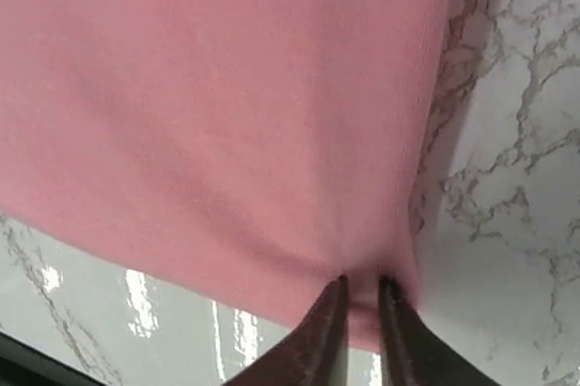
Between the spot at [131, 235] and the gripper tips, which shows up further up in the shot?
the spot at [131, 235]
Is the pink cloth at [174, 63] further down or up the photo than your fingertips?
up
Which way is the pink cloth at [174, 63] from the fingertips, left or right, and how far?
left 0.047m
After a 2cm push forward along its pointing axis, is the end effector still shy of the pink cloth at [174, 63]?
yes
